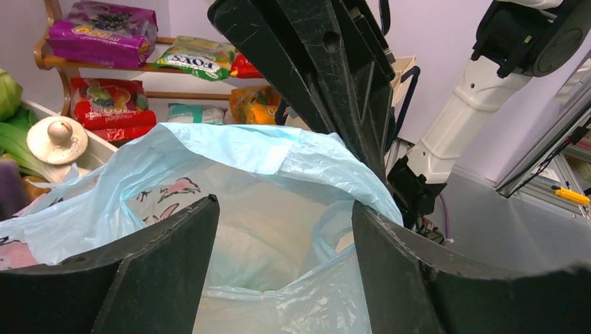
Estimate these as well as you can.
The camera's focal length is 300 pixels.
| range to the point at (305, 58) | 15.6 cm |
| the point at (484, 226) camera depth | 65.9 cm |
| distance camera to the point at (168, 88) | 75.6 cm |
| the point at (304, 112) distance from viewpoint | 15.7 cm |
| farther target (the point at (97, 110), the point at (566, 223)) | The point at (566, 223) |
